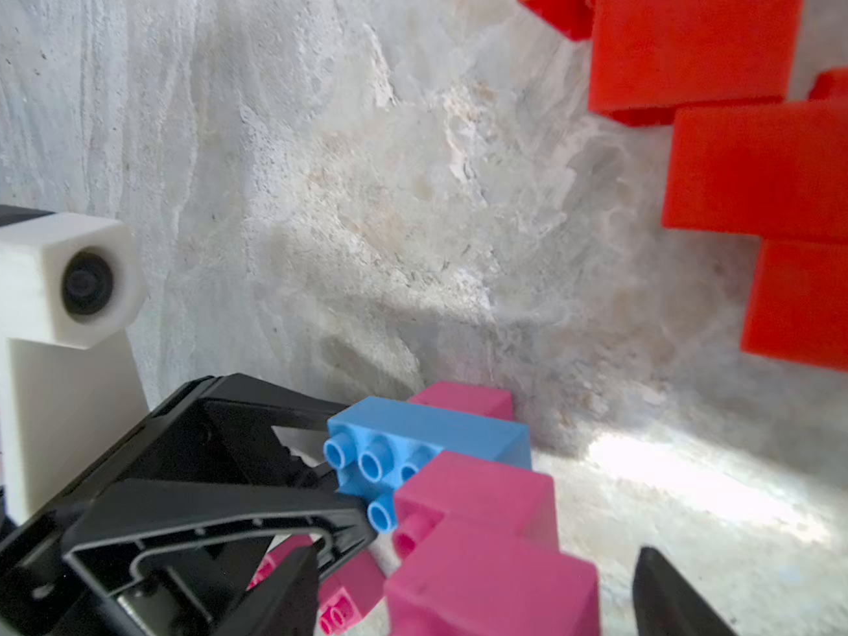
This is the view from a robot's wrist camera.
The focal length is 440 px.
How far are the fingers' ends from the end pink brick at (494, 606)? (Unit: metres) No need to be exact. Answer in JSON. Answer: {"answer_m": 0.02}
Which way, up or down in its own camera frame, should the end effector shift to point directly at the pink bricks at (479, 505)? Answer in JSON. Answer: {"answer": "up"}
